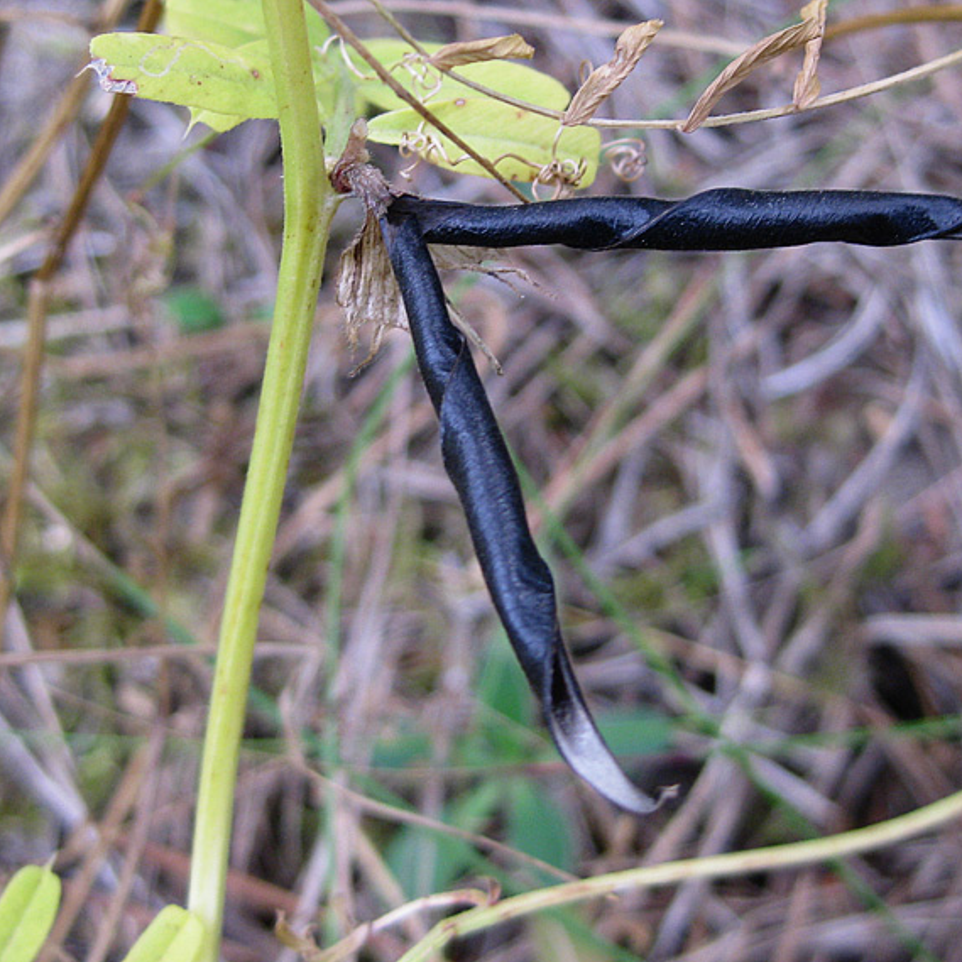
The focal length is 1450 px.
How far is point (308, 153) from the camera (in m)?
0.093
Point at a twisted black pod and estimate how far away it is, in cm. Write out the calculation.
Location: (619, 232)
Edges: (472, 536), (783, 195)
Apparent span = √((783 - 472)² + (536 - 195)²) = 462 px
True span ≈ 2.7 cm
Depth = focal length × true span / apparent span = 1450 × 2.7 / 462 = 8.5 cm
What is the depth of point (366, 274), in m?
0.093
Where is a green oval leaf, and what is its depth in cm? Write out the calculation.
Location: (481, 119)
Edges: (357, 80), (599, 154)
Apparent span = √((599 - 357)² + (154 - 80)²) = 253 px
True span ≈ 1.8 cm
Depth = focal length × true span / apparent span = 1450 × 1.8 / 253 = 10.3 cm
